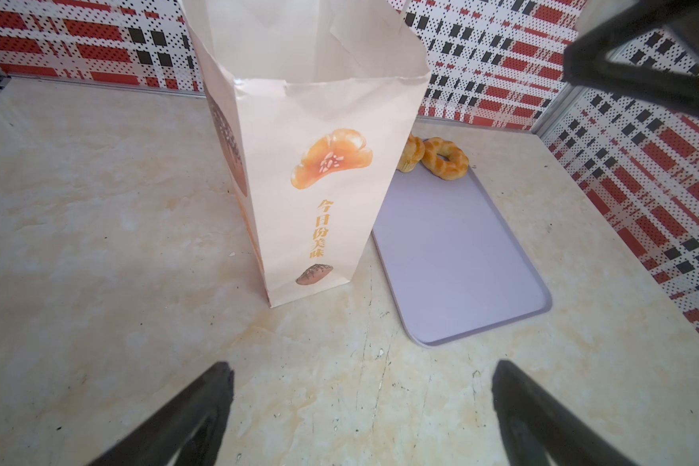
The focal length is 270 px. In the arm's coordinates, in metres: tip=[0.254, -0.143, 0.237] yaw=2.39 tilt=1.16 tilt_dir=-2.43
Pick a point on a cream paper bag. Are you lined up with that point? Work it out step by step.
Cream paper bag: at (315, 70)
Going straight down, the gripper lands at: (304, 431)
Gap right in the image ≈ -0.043 m (as if seen from straight overhead; perspective puts the point's pixel right of the landing spot)
Gap up in the image ≈ 0.328 m
Image right, in the arm's axes = (cos(yaw), sin(yaw)) = (cos(2.39), sin(2.39)) = (-0.731, 0.683)
Image up, in the arm's axes = (-sin(yaw), cos(yaw)) = (-0.683, -0.731)
Move = gap right × image right + gap up × image up = -0.043 × (-0.731, 0.683) + 0.328 × (-0.683, -0.731) = (-0.193, -0.269) m
New position = tip + move = (0.254, -0.143) + (-0.193, -0.269) = (0.061, -0.412) m
Distance to move = √((-0.193)² + (-0.269)²) = 0.331 m
Lined up (within 0.02 m)? 0.331 ≥ 0.02, so no
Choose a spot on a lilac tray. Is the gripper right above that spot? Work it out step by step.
Lilac tray: at (466, 283)
Going straight down, the gripper lands at: (304, 431)
Gap right in the image ≈ 0.223 m
Gap up in the image ≈ 0.174 m
Image right, in the arm's axes = (cos(yaw), sin(yaw)) = (cos(2.39), sin(2.39)) = (-0.731, 0.683)
Image up, in the arm's axes = (-sin(yaw), cos(yaw)) = (-0.683, -0.731)
Move = gap right × image right + gap up × image up = 0.223 × (-0.731, 0.683) + 0.174 × (-0.683, -0.731) = (-0.282, 0.025) m
New position = tip + move = (0.254, -0.143) + (-0.282, 0.025) = (-0.028, -0.118) m
Distance to move = √((-0.282)² + 0.025²) = 0.283 m
Lined up (within 0.02 m)? 0.283 ≥ 0.02, so no
